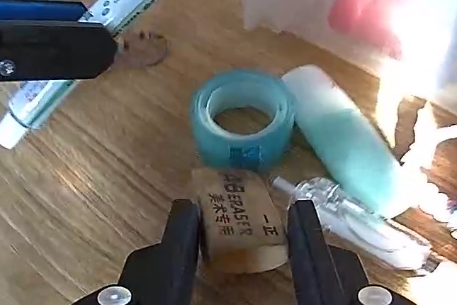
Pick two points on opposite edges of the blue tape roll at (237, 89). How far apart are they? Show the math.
Actual size: about 3.7 cm
Opposite edges: (191, 115), (293, 124)
Size in pixels = sqrt((293 - 191)^2 + (124 - 115)^2) = 102 px
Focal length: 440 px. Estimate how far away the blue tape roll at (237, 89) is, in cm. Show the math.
Distance = focal length * actual size / size in pixels = 440 * 3.7 / 102 = 16.0 cm
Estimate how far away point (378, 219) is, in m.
0.133
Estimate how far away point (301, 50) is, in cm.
20.5
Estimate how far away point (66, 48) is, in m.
0.126
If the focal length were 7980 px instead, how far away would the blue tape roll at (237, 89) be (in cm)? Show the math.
Distance = focal length * actual size / size in pixels = 7980 * 3.7 / 102 = 289.5 cm
